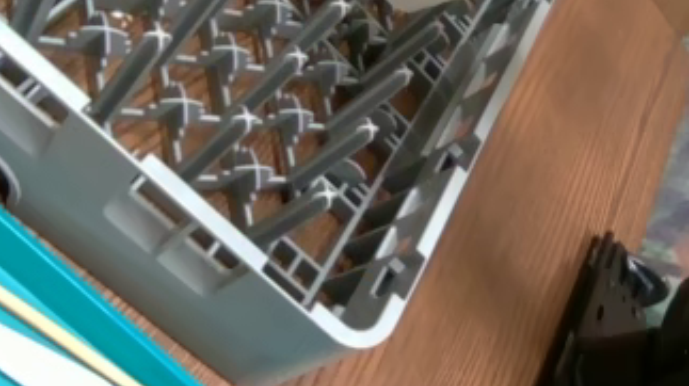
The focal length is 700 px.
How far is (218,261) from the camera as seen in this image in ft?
1.028

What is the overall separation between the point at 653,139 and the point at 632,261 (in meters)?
0.207

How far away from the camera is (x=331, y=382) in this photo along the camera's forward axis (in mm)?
414

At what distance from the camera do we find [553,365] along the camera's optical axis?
0.534 metres

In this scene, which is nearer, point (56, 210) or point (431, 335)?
point (56, 210)

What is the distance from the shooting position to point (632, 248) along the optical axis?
2.145 feet

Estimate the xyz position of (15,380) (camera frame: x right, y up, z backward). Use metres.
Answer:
(-0.149, -0.085, -0.314)

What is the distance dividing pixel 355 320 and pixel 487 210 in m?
0.243

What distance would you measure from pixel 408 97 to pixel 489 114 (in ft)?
0.345

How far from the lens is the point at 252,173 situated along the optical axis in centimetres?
39.2

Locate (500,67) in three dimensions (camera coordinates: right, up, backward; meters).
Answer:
(0.103, 0.083, -0.462)

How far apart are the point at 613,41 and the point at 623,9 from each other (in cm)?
6.6

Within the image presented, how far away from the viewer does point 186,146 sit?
1.298 feet

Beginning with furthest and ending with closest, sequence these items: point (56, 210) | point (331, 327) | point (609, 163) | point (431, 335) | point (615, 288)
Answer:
point (609, 163)
point (615, 288)
point (431, 335)
point (56, 210)
point (331, 327)

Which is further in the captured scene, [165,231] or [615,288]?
[615,288]

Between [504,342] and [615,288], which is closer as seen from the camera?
[504,342]

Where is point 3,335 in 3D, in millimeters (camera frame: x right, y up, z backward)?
(-154, -65, -315)

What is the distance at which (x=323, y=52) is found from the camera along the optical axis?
18.38 inches

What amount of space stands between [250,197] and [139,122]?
0.072 m

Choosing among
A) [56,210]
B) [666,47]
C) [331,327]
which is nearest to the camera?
[331,327]

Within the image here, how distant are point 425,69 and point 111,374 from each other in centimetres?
32.1

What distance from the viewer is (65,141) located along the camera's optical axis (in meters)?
0.290

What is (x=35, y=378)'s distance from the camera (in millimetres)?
315
